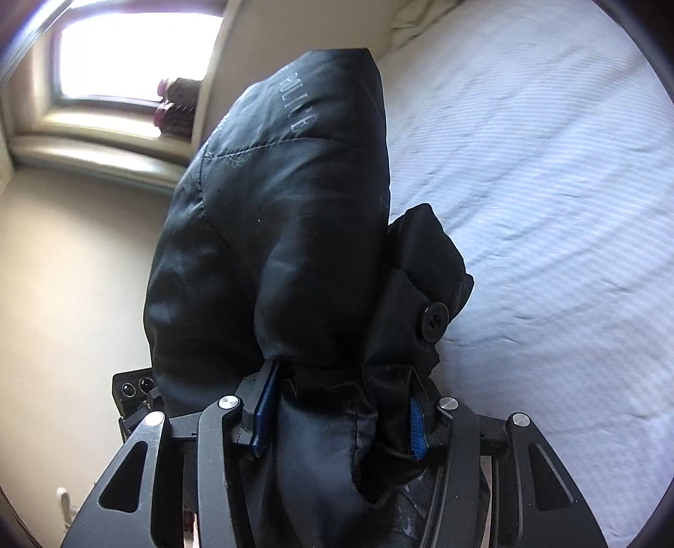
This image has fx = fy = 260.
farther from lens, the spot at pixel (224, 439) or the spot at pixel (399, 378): the spot at pixel (399, 378)
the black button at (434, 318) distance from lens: 9.4 cm
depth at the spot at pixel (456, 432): 6.1 cm
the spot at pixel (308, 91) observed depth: 9.1 cm
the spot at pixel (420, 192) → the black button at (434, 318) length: 19.0 cm
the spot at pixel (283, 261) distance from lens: 8.8 cm
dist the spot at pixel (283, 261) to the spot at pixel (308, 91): 7.8 cm
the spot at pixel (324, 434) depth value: 7.9 cm
